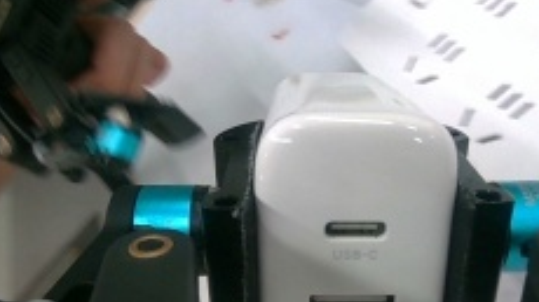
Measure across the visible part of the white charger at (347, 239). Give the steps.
Real size ≈ 3.3 cm
Edge pixels: (258, 239), (448, 239)
Apparent size = 448 - 258 = 190 px
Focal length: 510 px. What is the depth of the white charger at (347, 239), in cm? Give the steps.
Depth = focal length * real size / apparent size = 510 * 3.3 / 190 = 8.9 cm
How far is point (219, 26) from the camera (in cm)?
40.3
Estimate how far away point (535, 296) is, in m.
0.076
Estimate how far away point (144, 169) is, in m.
0.377
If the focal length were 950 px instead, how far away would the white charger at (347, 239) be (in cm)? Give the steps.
Depth = focal length * real size / apparent size = 950 * 3.3 / 190 = 16.5 cm
